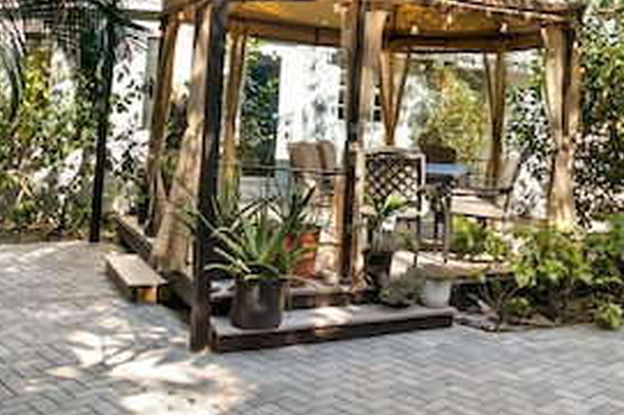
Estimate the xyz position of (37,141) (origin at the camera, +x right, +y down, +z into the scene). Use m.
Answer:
(-3.13, -0.80, 9.38)

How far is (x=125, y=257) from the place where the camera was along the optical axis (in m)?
7.58

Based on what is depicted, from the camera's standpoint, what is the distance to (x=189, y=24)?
25.3 feet

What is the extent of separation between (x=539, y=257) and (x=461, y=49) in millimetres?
4240

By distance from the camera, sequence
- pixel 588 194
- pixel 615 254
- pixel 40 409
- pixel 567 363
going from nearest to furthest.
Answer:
1. pixel 40 409
2. pixel 567 363
3. pixel 615 254
4. pixel 588 194

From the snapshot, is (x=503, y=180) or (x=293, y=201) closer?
(x=293, y=201)

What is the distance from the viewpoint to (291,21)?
941 cm

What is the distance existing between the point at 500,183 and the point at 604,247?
5.58 ft

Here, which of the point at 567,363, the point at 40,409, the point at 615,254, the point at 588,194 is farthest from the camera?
the point at 588,194

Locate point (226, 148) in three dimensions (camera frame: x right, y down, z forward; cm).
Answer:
(-91, -67, 865)

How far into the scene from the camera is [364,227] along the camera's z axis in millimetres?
6369

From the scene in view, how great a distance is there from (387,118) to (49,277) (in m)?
5.02

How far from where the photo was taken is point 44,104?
367 inches

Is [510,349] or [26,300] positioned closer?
[510,349]

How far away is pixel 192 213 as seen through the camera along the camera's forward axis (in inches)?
215

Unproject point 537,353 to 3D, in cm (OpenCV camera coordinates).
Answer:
(155, 100, 514)

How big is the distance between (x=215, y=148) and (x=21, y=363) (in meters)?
1.74

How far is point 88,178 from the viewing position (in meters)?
9.58

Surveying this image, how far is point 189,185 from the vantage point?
19.9 ft

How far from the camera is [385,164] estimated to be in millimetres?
7152

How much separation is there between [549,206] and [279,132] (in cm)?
588

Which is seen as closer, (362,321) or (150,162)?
(362,321)

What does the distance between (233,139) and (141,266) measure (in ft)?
7.14
